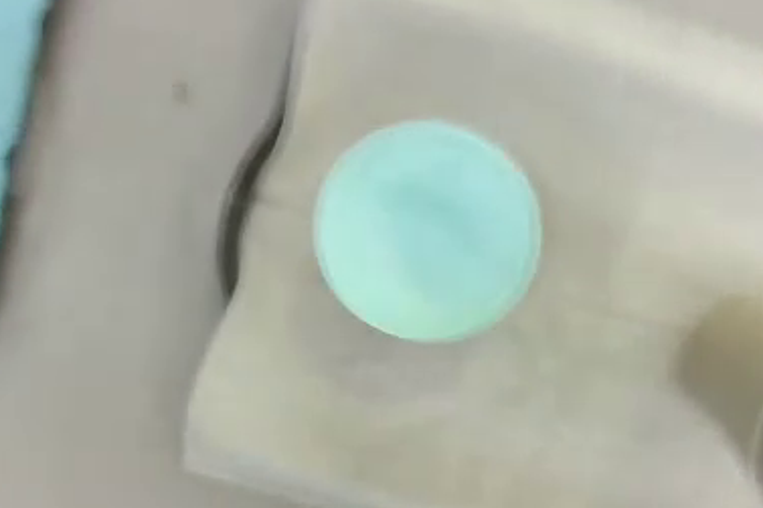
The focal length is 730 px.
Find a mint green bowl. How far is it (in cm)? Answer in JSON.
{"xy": [426, 229], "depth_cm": 39.2}
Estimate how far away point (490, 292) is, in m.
0.381
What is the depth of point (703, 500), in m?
0.416
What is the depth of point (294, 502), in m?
0.482
